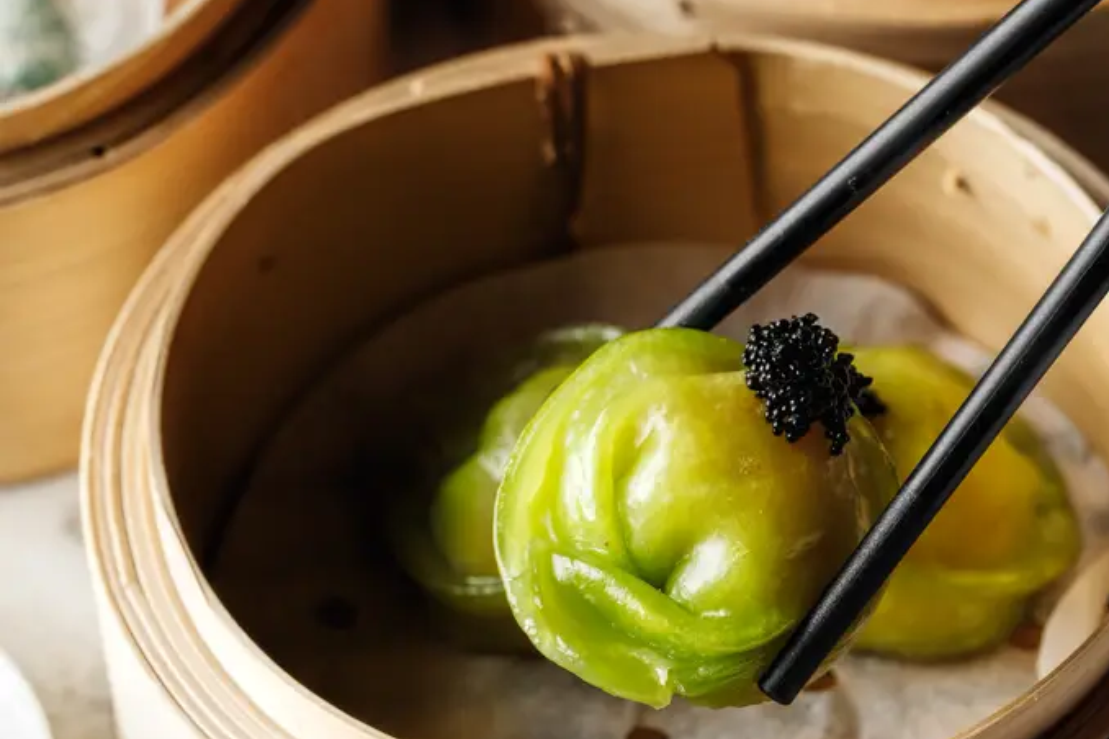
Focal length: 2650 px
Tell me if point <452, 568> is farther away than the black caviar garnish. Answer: Yep
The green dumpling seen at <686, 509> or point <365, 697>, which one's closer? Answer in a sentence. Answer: The green dumpling seen at <686, 509> is the nearer one.
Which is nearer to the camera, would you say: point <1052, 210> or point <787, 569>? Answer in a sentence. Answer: Point <787, 569> is closer to the camera.
